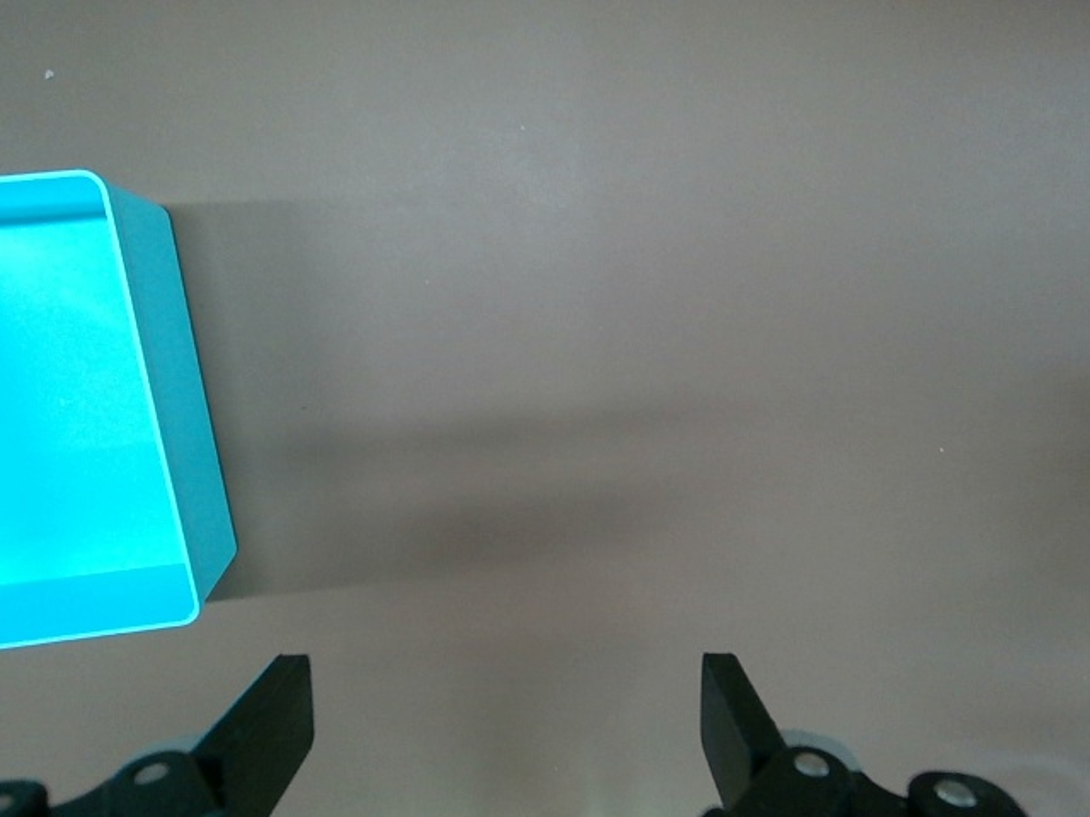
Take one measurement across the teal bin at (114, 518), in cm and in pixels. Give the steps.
True size ≈ 32.0 cm
Edges: (118, 189), (118, 632)
Size in the image = 632 − 189 = 443 px
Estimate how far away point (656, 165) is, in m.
0.539
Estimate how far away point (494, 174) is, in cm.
53.0
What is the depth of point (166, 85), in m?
0.497
